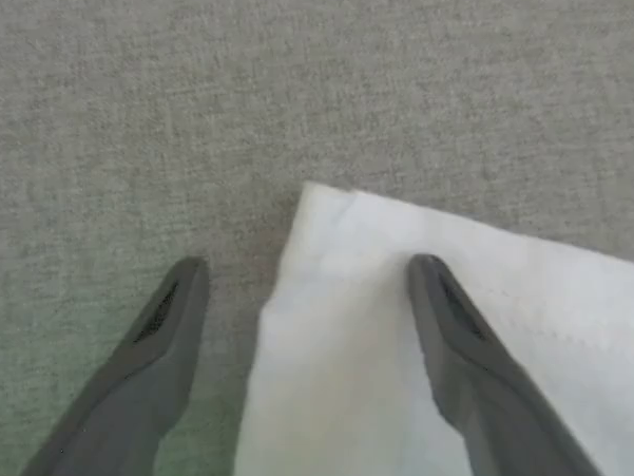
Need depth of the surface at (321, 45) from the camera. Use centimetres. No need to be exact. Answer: 13
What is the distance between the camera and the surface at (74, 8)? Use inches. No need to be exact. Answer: 5
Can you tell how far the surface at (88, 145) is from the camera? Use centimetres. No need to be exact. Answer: 12
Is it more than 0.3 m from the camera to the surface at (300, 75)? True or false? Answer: false
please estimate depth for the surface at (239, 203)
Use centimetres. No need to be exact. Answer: 12
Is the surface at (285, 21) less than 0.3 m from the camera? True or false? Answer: true
